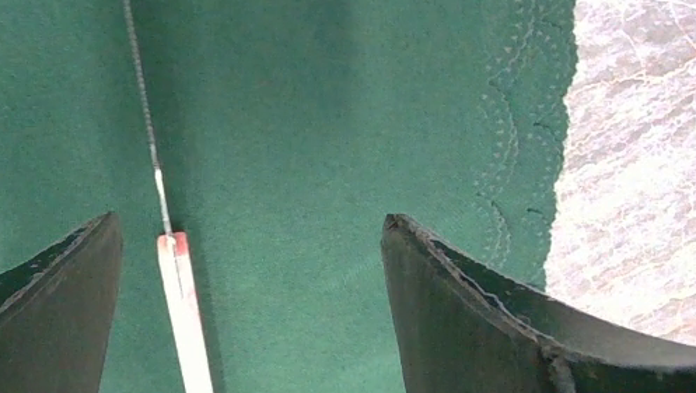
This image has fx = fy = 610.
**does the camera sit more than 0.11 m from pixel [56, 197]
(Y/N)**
Y

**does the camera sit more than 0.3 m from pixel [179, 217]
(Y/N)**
N

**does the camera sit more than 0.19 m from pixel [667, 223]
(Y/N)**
Y

